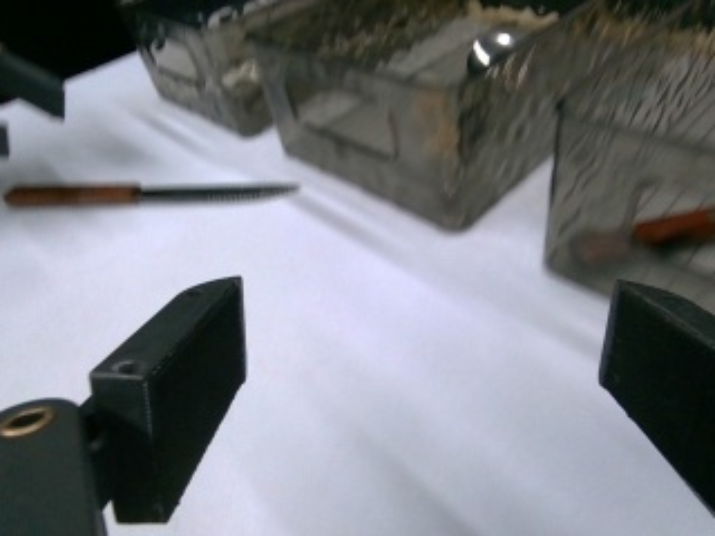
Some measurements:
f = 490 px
Please compare the point at (x=680, y=291) and the point at (x=669, y=222) and say which is nearer to the camera.
=> point at (x=680, y=291)
If I'm looking through this camera, how far away is the point at (x=331, y=45) in centimetres?
=> 33
Could you estimate how far the point at (x=202, y=510) is from the camera in centimetres?
=> 17
Tell me whether the point at (x=269, y=148) is closer to the camera than the point at (x=468, y=461).
=> no
The point at (x=48, y=157) closer than 67 cm to the lens?
=> yes
how far the point at (x=202, y=510) from the point at (x=331, y=45)
I need it in centimetres.
=> 29
I need the actual distance from the point at (x=48, y=157) to the point at (x=468, y=461), not the on-screen one. I need it in centimetres.
=> 39
